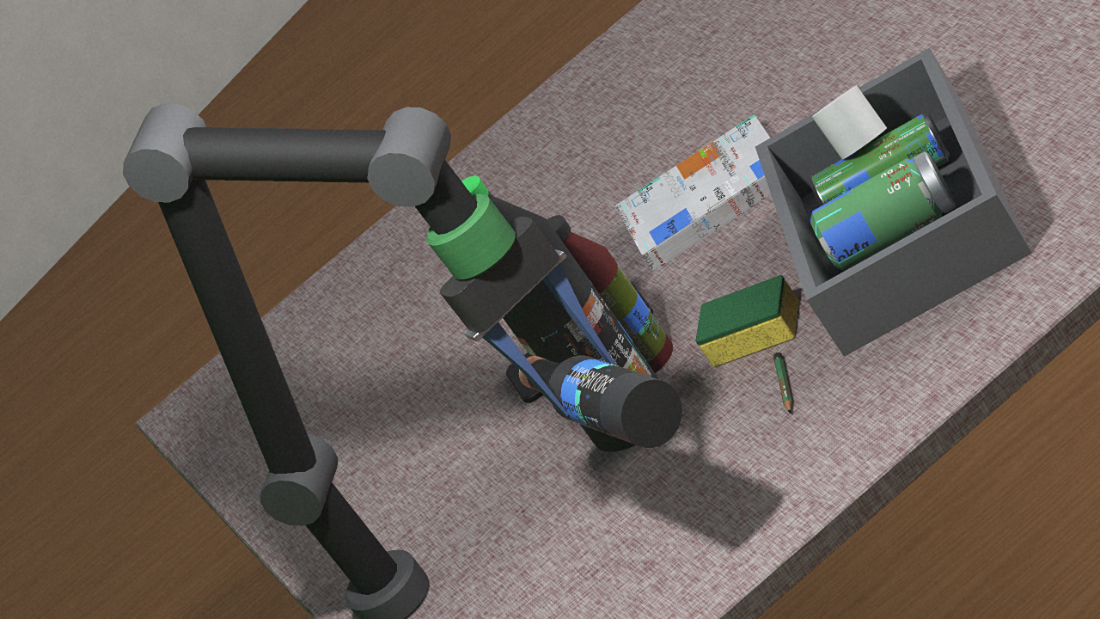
Prompt: Is it more than 2 m from the camera to the pencil at column 783, row 381? Yes or no?
Response: Yes

Prompt: Is it more than 1 m from the camera to the surface at column 1072, row 131? Yes or no?
Response: Yes

Prompt: Is it more than 8 m from the camera to the book at column 697, row 195? Yes or no?
Response: No

Prompt: Is it more than 2 m from the camera to the jar at column 882, row 211? Yes or no?
Response: Yes

Prompt: Is it more than 7 m from the camera to the bottle at column 611, row 399? Yes or no?
Response: No

